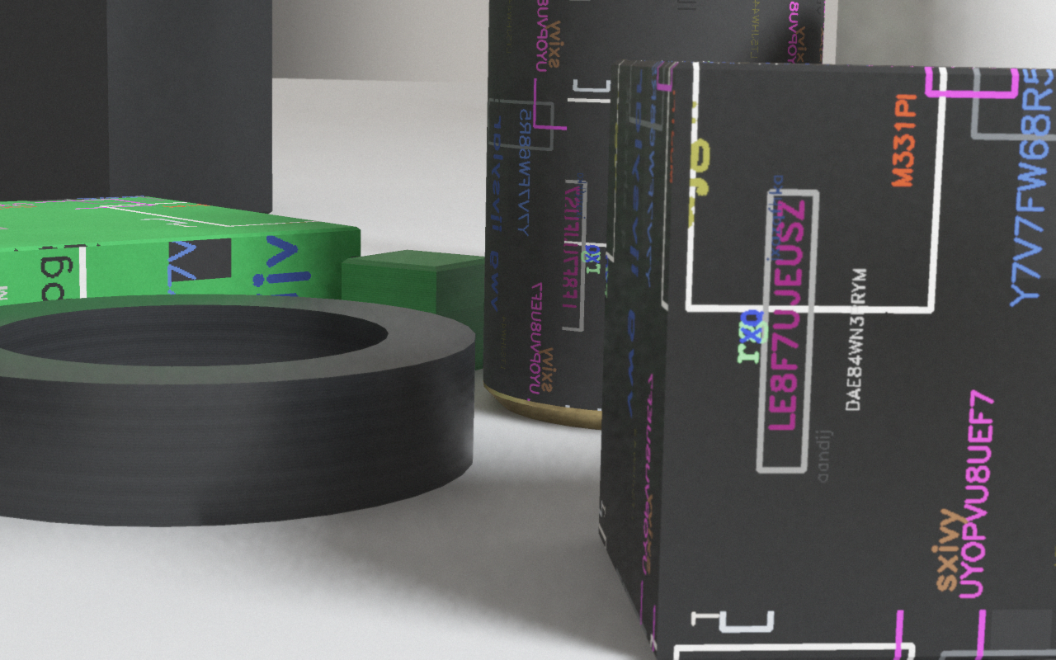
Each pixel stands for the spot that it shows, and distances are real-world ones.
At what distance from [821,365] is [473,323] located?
0.219m

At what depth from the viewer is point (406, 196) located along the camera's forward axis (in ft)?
3.203

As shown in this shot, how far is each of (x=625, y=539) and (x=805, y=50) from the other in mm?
152

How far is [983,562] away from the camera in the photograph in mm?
235

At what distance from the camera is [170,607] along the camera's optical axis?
0.831 ft

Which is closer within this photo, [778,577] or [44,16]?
[778,577]

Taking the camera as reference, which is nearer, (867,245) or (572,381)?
(867,245)

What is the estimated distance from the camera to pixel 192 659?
0.232m

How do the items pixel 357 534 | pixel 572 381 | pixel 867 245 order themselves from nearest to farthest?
1. pixel 867 245
2. pixel 357 534
3. pixel 572 381

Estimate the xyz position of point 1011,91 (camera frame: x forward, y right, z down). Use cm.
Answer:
(22.6, 6.1, -3.0)

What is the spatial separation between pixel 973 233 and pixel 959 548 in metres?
0.042

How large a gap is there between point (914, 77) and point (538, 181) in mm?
157

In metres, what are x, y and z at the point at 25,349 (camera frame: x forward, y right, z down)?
(0.358, -0.101, 0.004)

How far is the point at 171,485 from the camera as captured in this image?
0.294 metres

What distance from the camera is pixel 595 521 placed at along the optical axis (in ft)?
0.999

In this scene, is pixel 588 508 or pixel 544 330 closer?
pixel 588 508

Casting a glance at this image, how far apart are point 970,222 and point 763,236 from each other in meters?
0.027

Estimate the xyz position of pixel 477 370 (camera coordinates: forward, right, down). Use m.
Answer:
(0.447, -0.013, 0.010)

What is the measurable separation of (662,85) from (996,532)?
0.073 metres

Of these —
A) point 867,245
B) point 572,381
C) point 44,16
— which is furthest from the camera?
point 44,16

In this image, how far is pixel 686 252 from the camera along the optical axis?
0.739ft

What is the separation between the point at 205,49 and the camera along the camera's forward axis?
0.812m

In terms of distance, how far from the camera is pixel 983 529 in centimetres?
23.4
